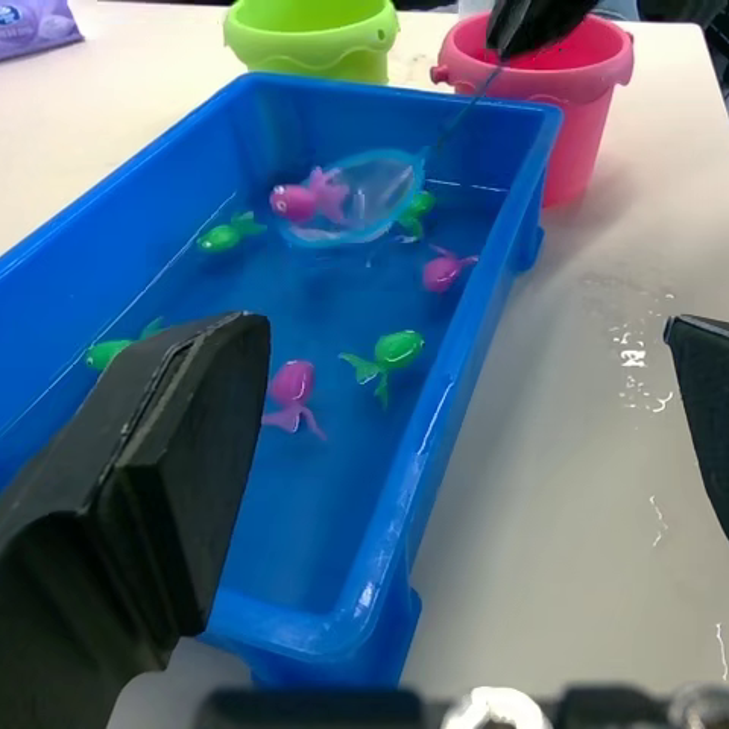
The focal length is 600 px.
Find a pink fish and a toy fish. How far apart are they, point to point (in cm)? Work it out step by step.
Pink fish: at (290, 388), depth ≈ 25.2 cm
Toy fish: at (395, 350), depth ≈ 26.0 cm
Gap in the image plane ≈ 4.7 cm
Depth gap = 26.0 - 25.2 = 0.8 cm
Straight-line distance = sqrt(gap in the image plane^2 + depth gap^2) = sqrt(4.7^2 + 0.8^2) = 4.8 cm
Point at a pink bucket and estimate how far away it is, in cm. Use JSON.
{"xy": [574, 75], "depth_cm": 30.7}
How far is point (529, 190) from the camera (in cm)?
25.4
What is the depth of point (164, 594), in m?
0.064
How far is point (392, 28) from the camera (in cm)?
37.6
